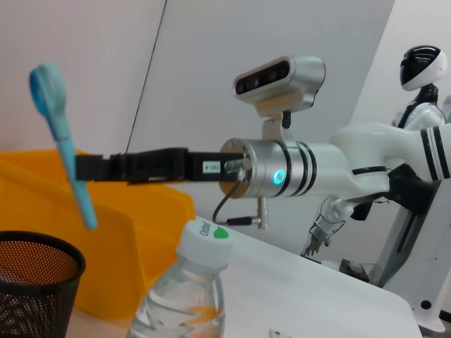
Question: Pushing the pen holder at x=41, y=267 from its right side in the image, would it travel toward the edge or the middle of the photo?
Options: the edge | the middle
Answer: the edge

Question: Would a gripper entering from the left border of the photo reach the pen holder at x=41, y=267 sooner than one entering from the right border?
Options: yes | no
Answer: yes

